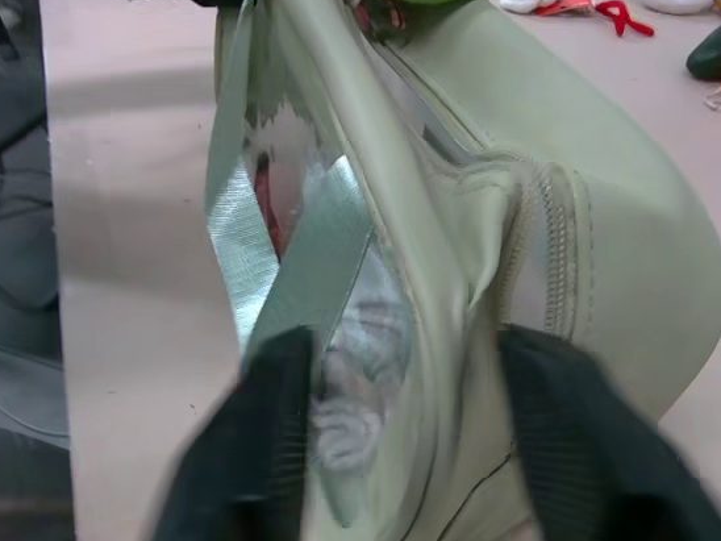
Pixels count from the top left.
(1) Compute the depth of point (516, 398) in camera coordinates. Answer in a sentence.
Solution: From the look of it, point (516, 398) is 0.081 m from the camera.
(2) What distance separates point (283, 279) from the camera? Answer in a sentence.
Solution: The picture puts point (283, 279) at a depth of 0.125 m.
(3) Which is nearer to us in this shot, point (475, 404) or point (100, 527)? Answer in a sentence.
Solution: Comparing how far point (475, 404) and point (100, 527) are from the camera, the nearer is point (475, 404).
(4) how far is point (144, 163) from point (100, 527) in real life
Answer in a sentence.
Solution: The Euclidean distance from point (100, 527) to point (144, 163) measures 0.246 m.
